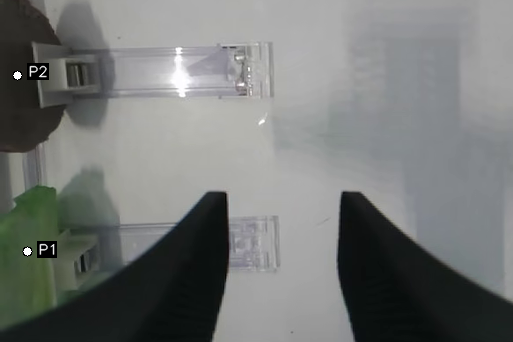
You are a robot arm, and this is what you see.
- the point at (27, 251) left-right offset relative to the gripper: left 146 millimeters
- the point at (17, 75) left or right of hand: left
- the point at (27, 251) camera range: 249 millimeters
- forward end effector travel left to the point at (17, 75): 131 millimeters
